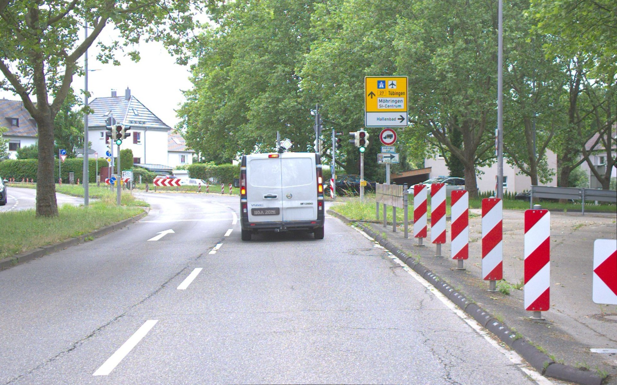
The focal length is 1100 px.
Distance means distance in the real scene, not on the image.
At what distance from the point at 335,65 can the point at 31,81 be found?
2806cm

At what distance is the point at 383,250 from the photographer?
21.3 metres

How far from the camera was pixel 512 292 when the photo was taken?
13.5 m

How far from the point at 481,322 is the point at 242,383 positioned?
13.0ft

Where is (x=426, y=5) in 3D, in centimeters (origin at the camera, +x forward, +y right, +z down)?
(5451, 594, -903)

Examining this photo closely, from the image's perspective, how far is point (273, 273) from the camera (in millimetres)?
16818

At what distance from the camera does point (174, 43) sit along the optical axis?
37163 mm

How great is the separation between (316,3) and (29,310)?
61022 millimetres

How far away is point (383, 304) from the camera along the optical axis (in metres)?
12.8

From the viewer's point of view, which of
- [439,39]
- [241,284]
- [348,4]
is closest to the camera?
[241,284]

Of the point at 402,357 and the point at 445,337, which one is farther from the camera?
the point at 445,337

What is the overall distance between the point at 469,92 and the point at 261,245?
36251mm

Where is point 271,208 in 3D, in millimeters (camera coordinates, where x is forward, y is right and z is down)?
(23342, -750, 410)

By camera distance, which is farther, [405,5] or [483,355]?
[405,5]

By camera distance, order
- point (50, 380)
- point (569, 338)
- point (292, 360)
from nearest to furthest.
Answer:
point (50, 380) → point (292, 360) → point (569, 338)

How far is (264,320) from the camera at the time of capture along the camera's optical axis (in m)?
11.4

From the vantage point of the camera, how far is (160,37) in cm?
3654

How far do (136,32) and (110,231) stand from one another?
28.9 ft

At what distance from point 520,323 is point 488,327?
338mm

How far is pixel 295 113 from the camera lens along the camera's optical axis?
7212 cm

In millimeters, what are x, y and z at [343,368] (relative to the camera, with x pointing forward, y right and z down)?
(8687, 289, 1411)

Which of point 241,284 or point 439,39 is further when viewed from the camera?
point 439,39

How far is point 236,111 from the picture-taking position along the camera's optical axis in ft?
258
